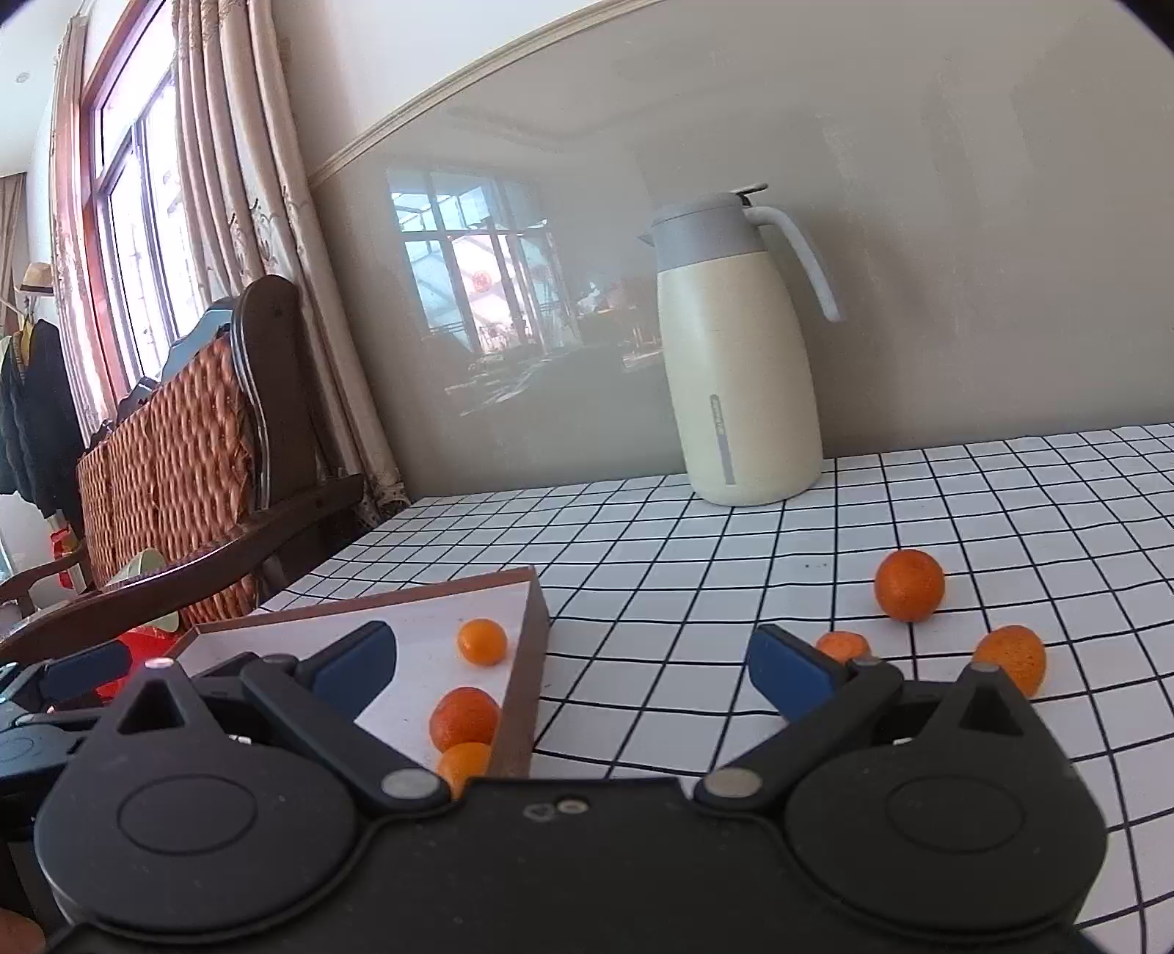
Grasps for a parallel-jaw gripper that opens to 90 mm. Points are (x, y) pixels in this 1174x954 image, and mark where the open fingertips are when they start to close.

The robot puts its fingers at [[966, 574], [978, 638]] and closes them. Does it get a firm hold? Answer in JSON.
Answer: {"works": false, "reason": "misses"}

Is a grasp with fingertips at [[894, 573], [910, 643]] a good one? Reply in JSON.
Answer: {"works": true}

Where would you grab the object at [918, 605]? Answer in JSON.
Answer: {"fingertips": [[866, 580], [955, 632]]}

